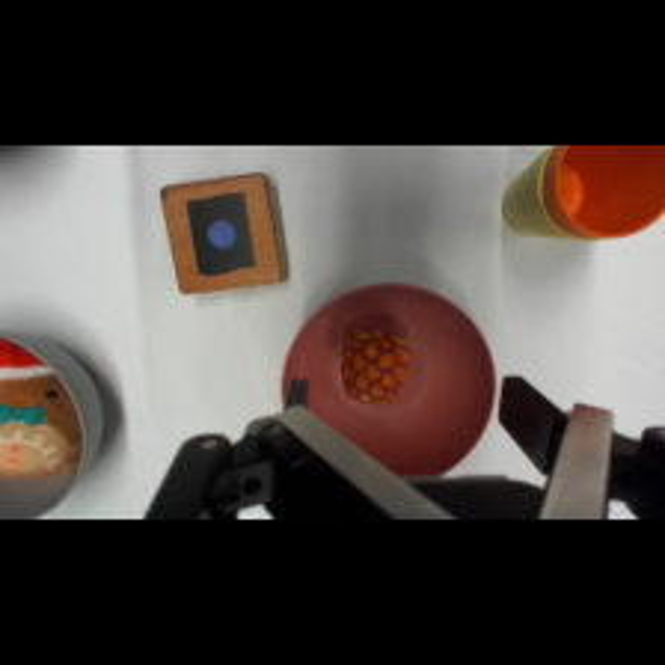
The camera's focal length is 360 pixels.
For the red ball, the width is 6.1 centimeters.
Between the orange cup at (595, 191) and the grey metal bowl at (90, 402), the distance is 46.1 centimeters.
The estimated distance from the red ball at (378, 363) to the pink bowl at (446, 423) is 8.3 centimeters.
